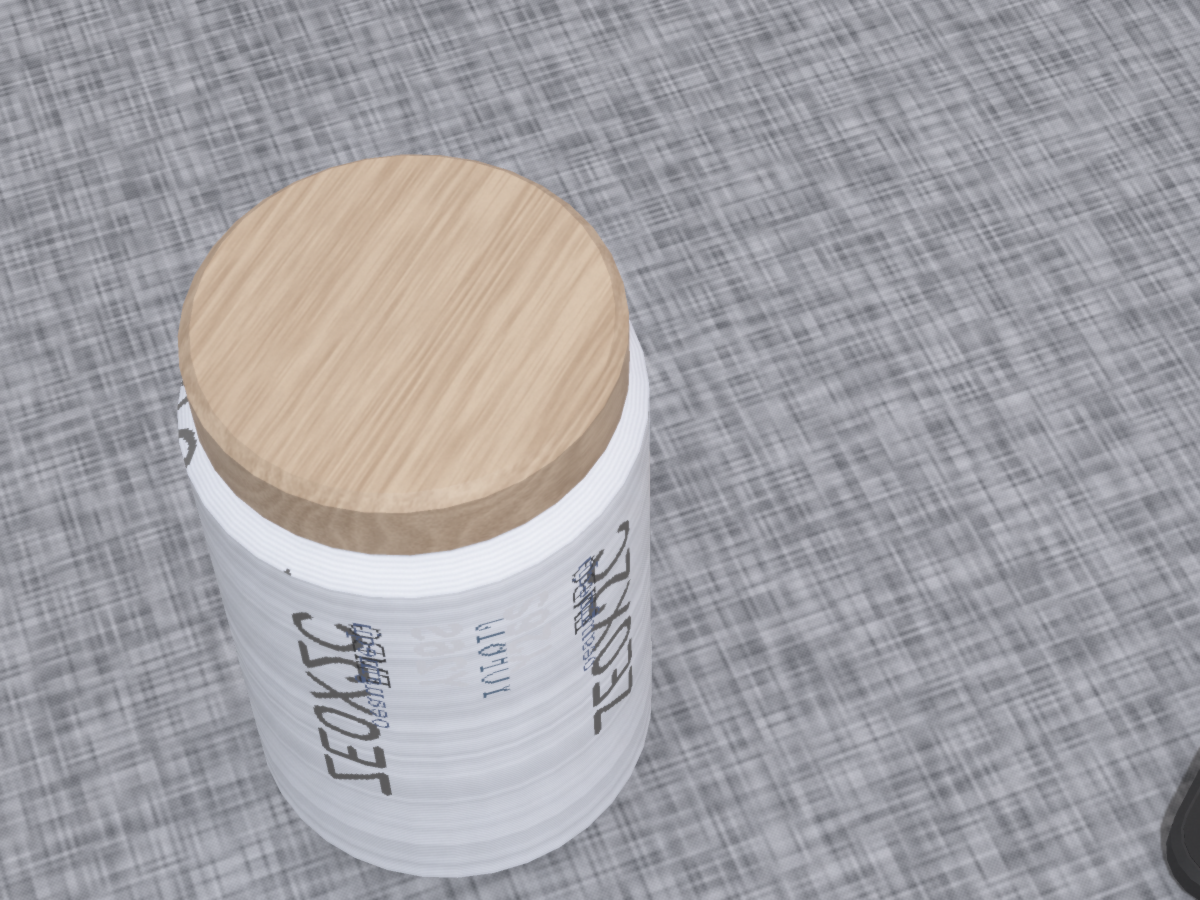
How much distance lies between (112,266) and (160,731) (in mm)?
113

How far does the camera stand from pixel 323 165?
0.549 metres

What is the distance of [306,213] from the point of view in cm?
38.4

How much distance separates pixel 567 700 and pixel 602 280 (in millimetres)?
74

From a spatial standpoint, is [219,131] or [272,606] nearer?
[272,606]

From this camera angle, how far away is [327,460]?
0.358 meters

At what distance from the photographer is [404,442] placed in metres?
0.360

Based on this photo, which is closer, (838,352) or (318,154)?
(838,352)

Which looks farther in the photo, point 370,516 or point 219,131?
point 219,131

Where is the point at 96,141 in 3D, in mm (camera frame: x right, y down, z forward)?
(-110, -67, 554)

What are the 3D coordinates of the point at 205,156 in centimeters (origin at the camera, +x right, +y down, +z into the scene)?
(-8.5, -6.4, 55.1)

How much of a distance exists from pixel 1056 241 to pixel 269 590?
220mm

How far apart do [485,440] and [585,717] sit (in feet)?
0.249

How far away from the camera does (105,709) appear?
1.553ft

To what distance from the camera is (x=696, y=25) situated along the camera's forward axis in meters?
0.570

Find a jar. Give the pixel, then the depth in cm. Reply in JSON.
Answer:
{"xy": [427, 506], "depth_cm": 35.5}

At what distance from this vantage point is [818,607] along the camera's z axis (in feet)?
1.584

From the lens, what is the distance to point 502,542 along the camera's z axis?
369mm
